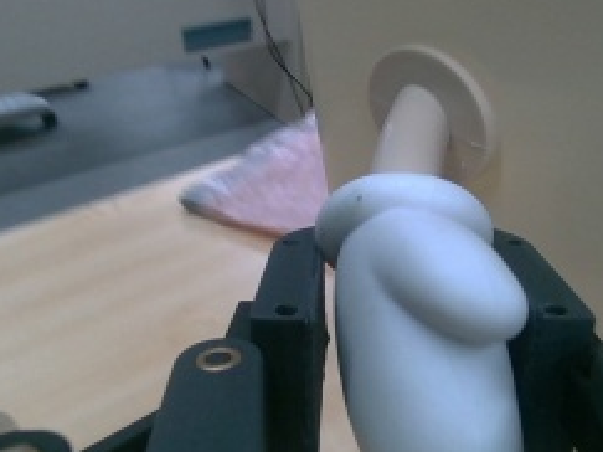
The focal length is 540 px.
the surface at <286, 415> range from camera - 0.078 meters
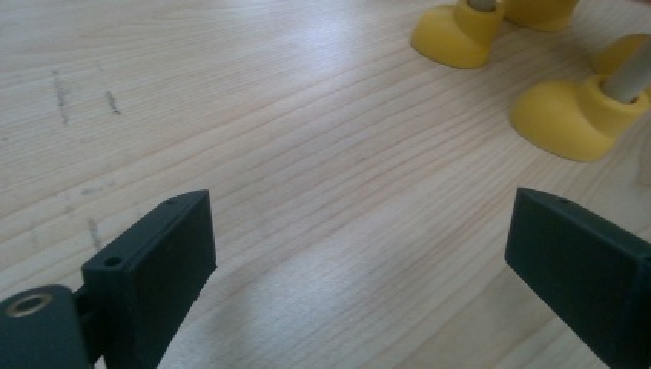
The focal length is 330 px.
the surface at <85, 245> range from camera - 0.136 meters
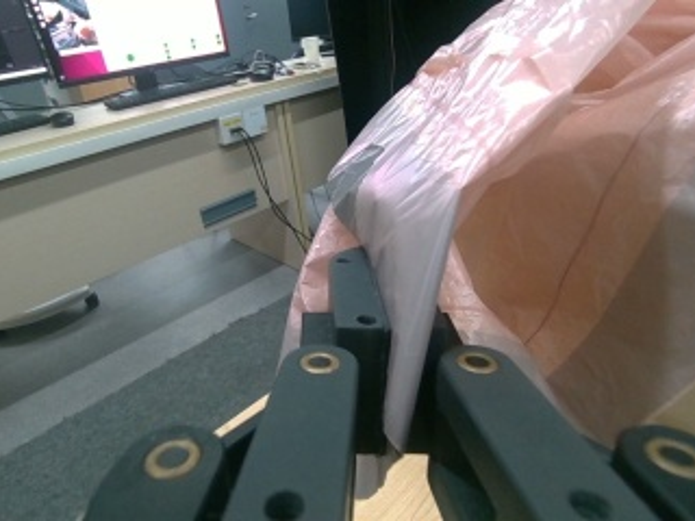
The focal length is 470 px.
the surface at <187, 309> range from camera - 1.718 meters
